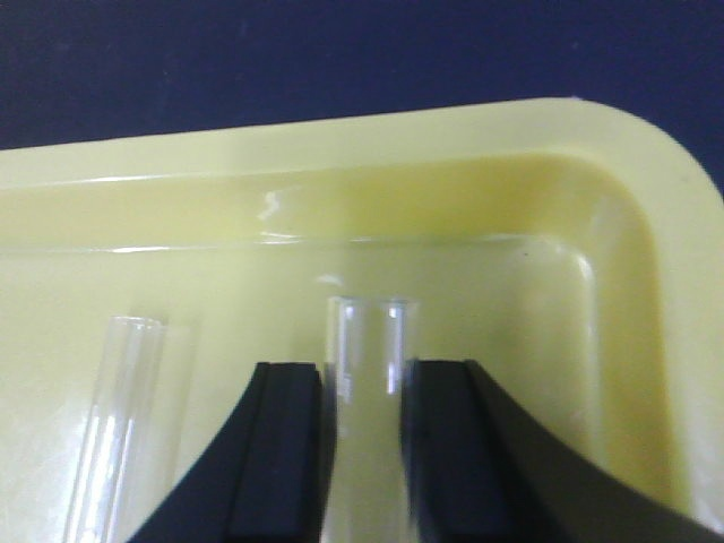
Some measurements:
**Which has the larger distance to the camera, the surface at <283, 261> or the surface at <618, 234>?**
When the surface at <283, 261> and the surface at <618, 234> are compared by camera distance, the farther is the surface at <283, 261>.

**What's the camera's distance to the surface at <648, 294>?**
The surface at <648, 294> lies at roughly 12.0 cm from the camera.

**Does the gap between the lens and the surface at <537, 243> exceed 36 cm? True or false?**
false

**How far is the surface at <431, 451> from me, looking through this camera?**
The scene depth at the surface at <431, 451> is 8.7 cm.

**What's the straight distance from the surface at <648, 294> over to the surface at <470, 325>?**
Measured point to point, the surface at <648, 294> and the surface at <470, 325> are 4.6 cm apart.

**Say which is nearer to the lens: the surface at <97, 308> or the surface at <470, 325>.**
Between the surface at <470, 325> and the surface at <97, 308>, the nearer to the camera turns out to be the surface at <470, 325>.

